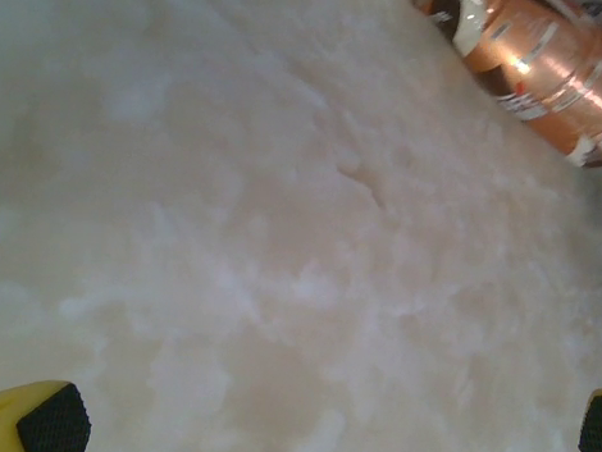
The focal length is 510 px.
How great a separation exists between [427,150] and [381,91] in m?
0.04

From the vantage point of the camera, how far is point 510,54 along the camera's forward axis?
235mm

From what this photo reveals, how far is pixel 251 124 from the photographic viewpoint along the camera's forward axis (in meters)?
0.19

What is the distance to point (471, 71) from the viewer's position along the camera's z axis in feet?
0.85

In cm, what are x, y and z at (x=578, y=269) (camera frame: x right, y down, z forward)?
(17.1, 2.7, 29.9)

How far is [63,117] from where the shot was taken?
6.19 inches

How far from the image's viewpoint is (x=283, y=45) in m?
0.20

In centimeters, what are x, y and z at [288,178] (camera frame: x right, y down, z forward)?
(-0.4, -1.8, 19.7)

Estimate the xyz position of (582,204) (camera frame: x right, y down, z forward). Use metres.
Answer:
(0.181, -0.014, 0.314)

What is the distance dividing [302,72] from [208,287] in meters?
0.10

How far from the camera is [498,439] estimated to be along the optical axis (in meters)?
0.24

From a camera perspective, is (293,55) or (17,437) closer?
(17,437)

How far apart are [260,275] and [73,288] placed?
0.203 feet

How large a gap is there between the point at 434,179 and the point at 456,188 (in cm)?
1.5

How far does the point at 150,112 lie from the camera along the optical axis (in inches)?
6.76

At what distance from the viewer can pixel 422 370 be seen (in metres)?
0.22

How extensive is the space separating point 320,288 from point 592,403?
11.8cm

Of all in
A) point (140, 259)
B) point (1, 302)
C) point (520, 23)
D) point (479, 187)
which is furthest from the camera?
point (479, 187)

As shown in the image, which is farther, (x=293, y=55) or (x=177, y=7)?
(x=293, y=55)

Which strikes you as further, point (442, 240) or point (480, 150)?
point (480, 150)

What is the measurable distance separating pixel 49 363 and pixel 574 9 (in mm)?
260

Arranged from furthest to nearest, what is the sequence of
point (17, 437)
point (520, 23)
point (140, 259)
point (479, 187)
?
point (479, 187)
point (520, 23)
point (140, 259)
point (17, 437)

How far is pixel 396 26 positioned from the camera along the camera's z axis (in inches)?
9.59
